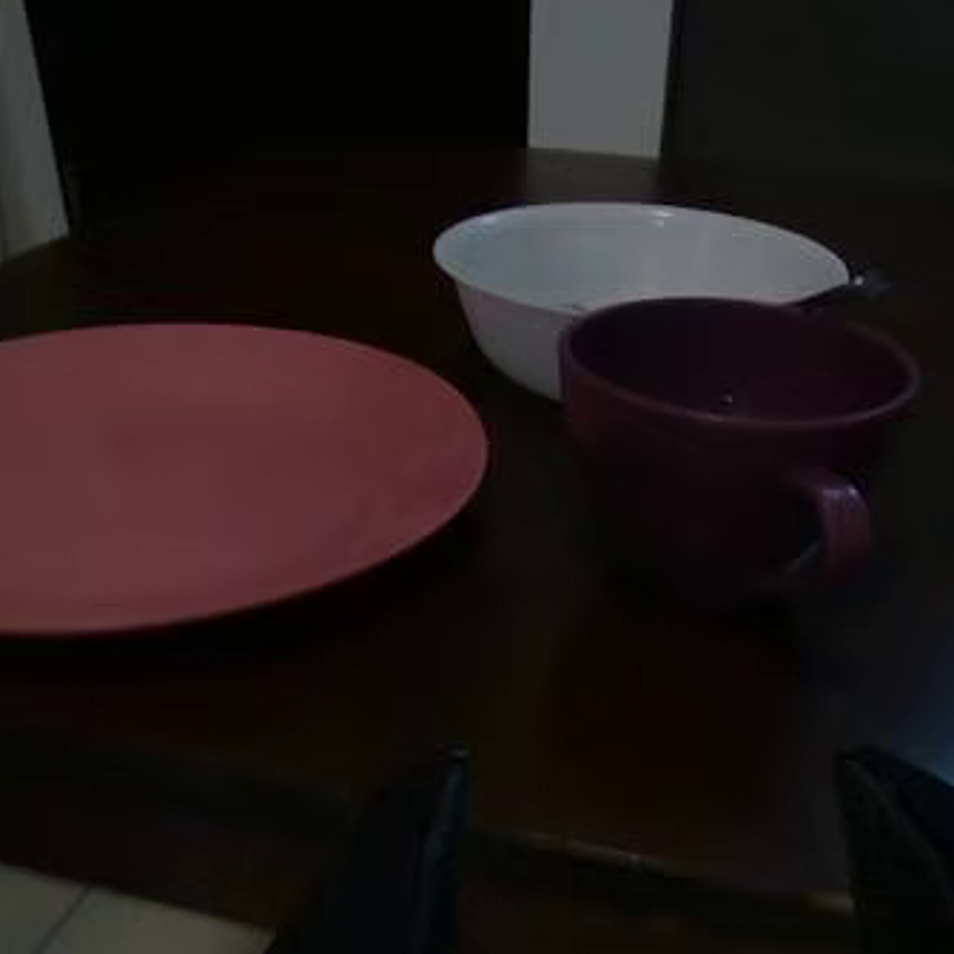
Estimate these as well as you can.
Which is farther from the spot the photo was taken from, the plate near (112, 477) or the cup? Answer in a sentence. Of the plate near (112, 477) and the cup, the more distant from the viewpoint is the plate.
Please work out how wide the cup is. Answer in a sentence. The breadth of the cup is about 3.1 in.
